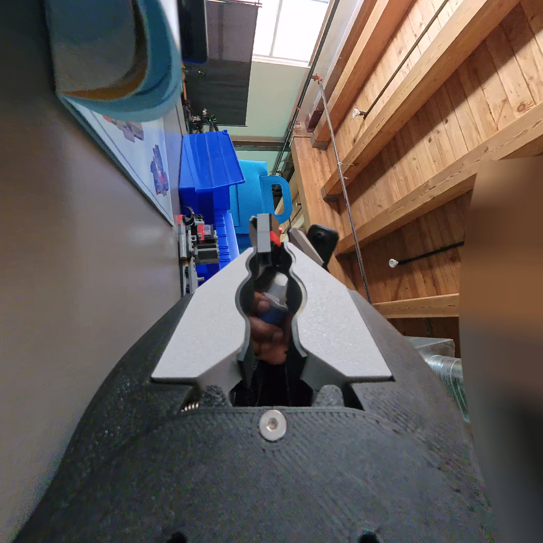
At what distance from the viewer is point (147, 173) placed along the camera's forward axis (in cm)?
16.2

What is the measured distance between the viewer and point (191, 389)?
0.202 feet

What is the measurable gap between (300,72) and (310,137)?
1207 mm

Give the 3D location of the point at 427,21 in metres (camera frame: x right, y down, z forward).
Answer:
(1.749, -2.807, 2.559)

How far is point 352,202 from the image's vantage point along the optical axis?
4224 millimetres

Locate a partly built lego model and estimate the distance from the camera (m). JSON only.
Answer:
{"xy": [198, 250], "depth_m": 0.299}

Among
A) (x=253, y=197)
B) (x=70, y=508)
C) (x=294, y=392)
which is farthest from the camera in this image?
(x=253, y=197)

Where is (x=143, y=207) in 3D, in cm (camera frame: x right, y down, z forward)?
(-8.4, -4.2, 14.9)

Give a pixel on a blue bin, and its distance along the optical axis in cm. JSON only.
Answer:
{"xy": [208, 176], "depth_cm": 37.4}

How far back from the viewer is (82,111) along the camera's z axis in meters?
0.077

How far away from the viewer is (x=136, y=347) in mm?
72

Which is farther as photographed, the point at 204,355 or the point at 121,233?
the point at 121,233

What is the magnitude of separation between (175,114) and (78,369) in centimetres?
49.8

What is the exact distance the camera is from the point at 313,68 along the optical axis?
3.574m

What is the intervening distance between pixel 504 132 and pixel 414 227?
131.2cm

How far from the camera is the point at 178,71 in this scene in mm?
66

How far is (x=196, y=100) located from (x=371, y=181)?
3.220 m

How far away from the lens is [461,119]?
230.7 cm

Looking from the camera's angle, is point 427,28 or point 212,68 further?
point 212,68
